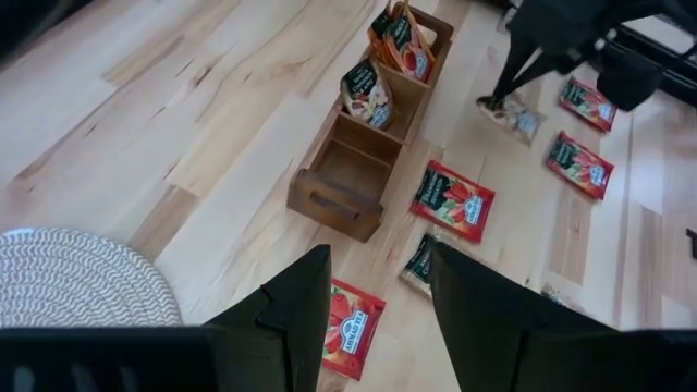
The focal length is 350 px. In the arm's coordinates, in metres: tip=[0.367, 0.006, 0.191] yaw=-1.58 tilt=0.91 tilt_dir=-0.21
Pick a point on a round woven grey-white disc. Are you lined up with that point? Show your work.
Round woven grey-white disc: at (78, 282)
Going straight down, the gripper lands at: (302, 349)
Error right in the picture ≈ -0.163 m
Error up in the picture ≈ 0.036 m
Picture right, in the arm's axes = (cos(yaw), sin(yaw)) = (cos(-1.58), sin(-1.58)) = (-0.009, -1.000)
Picture up, in the arm's axes = (-sin(yaw), cos(yaw)) = (1.000, -0.009)
Move = error right × picture right + error up × picture up = -0.163 × (-0.009, -1.000) + 0.036 × (1.000, -0.009) = (0.037, 0.163) m
New position = tip + move = (0.367, 0.006) + (0.037, 0.163) = (0.404, 0.169) m
Distance to move = √(0.037² + 0.163²) = 0.167 m
Lined up (within 0.02 m)? 0.167 ≥ 0.02, so no
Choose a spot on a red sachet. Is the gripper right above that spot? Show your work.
Red sachet: at (356, 308)
Going straight down, the gripper lands at: (302, 349)
Error right in the picture ≈ 0.041 m
Error up in the picture ≈ 0.031 m
Picture right, in the arm's axes = (cos(yaw), sin(yaw)) = (cos(-1.58), sin(-1.58)) = (-0.009, -1.000)
Picture up, in the arm's axes = (-sin(yaw), cos(yaw)) = (1.000, -0.009)
Move = error right × picture right + error up × picture up = 0.041 × (-0.009, -1.000) + 0.031 × (1.000, -0.009) = (0.031, -0.041) m
New position = tip + move = (0.367, 0.006) + (0.031, -0.041) = (0.398, -0.035) m
Distance to move = √(0.031² + (-0.041)²) = 0.051 m
Lined up (within 0.02 m)? 0.051 ≥ 0.02, so no
